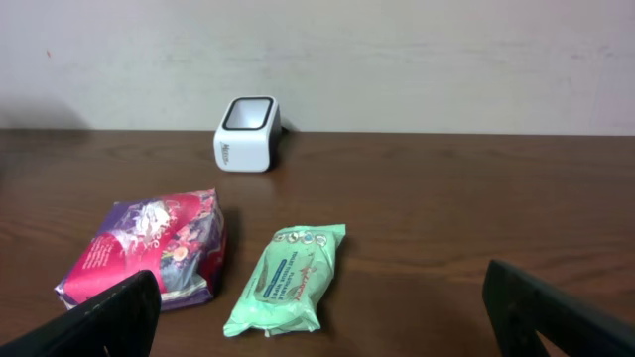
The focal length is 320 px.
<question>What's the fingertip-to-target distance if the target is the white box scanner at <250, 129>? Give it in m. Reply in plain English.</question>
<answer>0.409 meters, roughly.</answer>
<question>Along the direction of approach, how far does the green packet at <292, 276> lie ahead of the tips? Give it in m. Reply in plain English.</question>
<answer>The green packet at <292, 276> is 0.147 meters ahead.</answer>
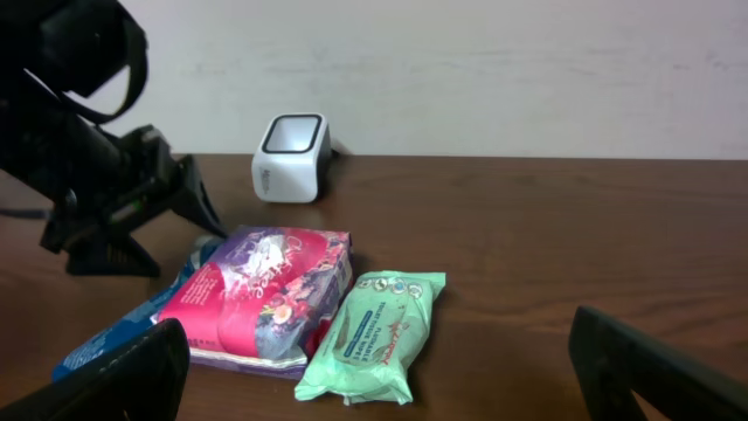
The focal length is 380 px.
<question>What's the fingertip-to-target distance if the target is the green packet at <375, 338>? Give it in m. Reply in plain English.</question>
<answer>0.181 meters, roughly.</answer>
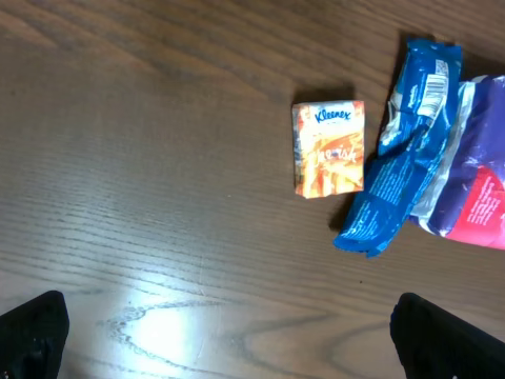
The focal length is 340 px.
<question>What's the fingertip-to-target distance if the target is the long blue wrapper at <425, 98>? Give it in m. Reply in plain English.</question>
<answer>0.257 meters, roughly.</answer>
